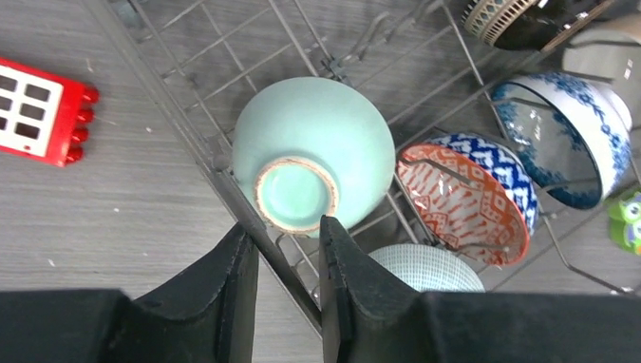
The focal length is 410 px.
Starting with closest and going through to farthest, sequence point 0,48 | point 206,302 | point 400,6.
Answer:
point 206,302 < point 0,48 < point 400,6

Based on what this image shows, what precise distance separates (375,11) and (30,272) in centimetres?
36.9

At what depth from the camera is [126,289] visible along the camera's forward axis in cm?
34.8

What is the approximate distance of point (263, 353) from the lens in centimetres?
39.2

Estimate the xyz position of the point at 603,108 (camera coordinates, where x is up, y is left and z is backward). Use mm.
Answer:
(51, -195, -294)

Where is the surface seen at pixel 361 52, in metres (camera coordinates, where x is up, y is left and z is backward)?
(0.113, -0.035, -0.360)

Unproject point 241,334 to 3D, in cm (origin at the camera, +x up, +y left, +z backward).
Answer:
(-3.7, 1.9, -9.8)

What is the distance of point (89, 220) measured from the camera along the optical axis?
1.085 ft

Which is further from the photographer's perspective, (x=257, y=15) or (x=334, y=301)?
(x=257, y=15)

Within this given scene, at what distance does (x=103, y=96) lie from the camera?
0.317 meters

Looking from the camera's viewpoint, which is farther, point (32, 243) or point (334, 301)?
point (32, 243)

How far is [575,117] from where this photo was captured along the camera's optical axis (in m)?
0.289

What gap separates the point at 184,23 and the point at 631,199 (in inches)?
18.84

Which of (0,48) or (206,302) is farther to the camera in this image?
(0,48)

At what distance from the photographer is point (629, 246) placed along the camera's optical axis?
1.529 feet

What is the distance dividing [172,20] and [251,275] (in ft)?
0.888

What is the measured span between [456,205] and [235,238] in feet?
0.870

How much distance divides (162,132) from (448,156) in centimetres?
23.2

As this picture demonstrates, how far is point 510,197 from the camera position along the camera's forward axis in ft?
0.992

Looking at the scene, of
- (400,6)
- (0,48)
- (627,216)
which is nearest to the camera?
(0,48)

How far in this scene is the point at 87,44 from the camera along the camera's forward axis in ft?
1.009

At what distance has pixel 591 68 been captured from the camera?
1.034 feet

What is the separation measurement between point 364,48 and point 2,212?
0.330 meters
